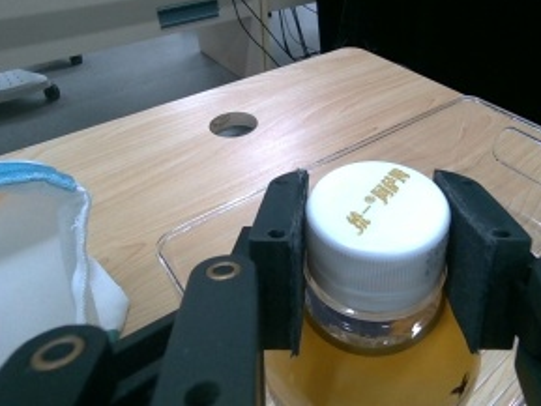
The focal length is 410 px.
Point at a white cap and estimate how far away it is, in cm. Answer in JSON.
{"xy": [375, 206], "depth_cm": 8.8}
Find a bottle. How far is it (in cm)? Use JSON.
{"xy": [386, 354], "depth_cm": 8.5}
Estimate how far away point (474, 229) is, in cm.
7.8
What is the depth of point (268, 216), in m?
0.081
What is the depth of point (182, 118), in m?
0.439
